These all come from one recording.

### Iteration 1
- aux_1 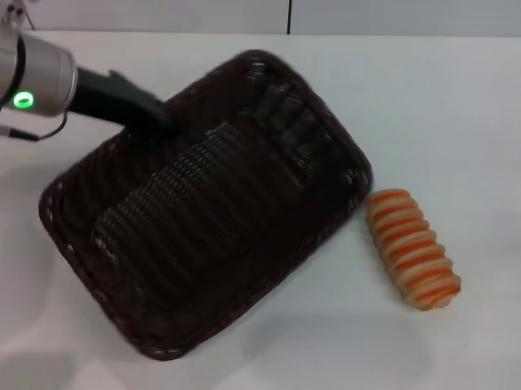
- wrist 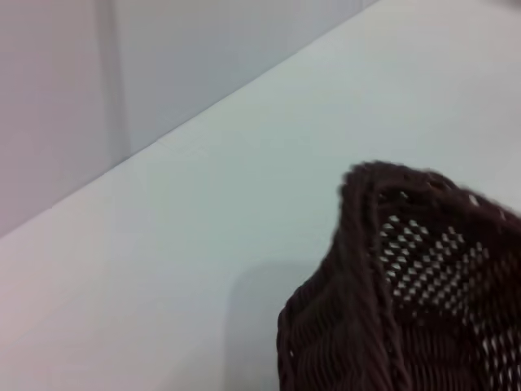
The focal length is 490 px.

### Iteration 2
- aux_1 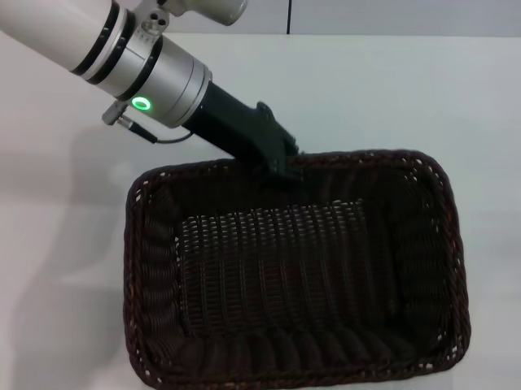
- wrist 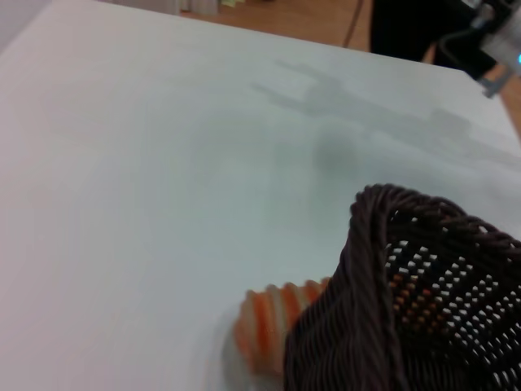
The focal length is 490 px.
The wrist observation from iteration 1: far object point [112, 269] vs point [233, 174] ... point [233, 174]
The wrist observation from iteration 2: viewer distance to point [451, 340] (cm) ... 37.8
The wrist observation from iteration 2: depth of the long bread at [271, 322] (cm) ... 34.4
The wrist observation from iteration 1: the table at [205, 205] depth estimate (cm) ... 42.3
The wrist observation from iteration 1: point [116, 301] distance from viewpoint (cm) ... 35.8
